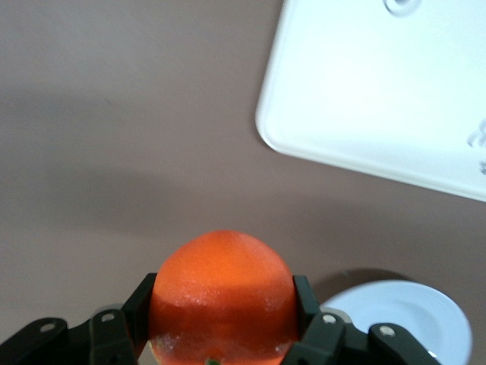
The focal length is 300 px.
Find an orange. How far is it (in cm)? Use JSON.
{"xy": [223, 299], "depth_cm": 12.3}
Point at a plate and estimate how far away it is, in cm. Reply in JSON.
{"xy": [408, 304], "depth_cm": 36.5}
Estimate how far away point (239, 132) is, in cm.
31.7
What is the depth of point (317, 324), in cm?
10.9
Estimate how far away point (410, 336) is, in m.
0.10
